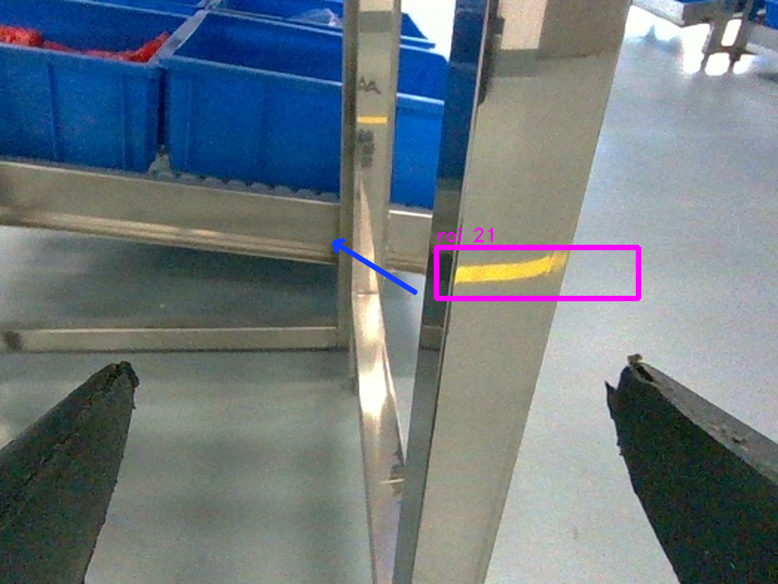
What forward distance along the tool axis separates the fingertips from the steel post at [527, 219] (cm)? ~8.6 cm
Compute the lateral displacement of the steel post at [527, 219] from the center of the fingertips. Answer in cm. Right 5.5 cm
